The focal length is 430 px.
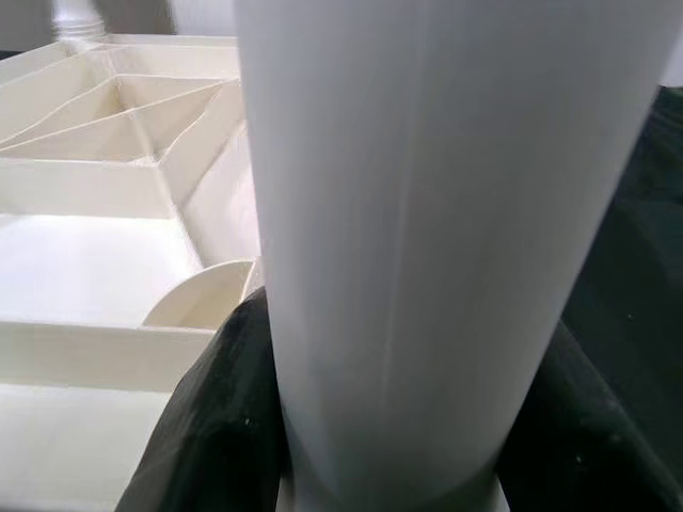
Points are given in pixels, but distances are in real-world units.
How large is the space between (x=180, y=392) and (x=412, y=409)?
32mm

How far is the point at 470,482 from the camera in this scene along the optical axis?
2.37 inches

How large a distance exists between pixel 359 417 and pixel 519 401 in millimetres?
22

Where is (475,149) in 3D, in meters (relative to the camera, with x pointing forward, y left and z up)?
(0.044, -0.013, 0.010)

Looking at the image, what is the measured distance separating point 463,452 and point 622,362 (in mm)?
195

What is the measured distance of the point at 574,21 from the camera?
0.038m

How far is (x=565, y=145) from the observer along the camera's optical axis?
4.5cm

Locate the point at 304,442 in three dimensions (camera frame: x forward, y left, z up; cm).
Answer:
(6.0, 0.5, -2.7)

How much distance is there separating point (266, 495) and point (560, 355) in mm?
45

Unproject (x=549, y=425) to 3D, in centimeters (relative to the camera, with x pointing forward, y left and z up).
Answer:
(5.6, -2.7, -2.3)

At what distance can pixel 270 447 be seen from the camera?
0.192 ft

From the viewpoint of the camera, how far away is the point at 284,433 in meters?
0.062

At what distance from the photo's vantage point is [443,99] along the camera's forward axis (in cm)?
4.1

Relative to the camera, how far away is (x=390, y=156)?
0.045 metres

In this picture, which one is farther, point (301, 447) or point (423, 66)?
point (301, 447)

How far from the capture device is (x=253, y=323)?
0.068m

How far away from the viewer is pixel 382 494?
5.9cm
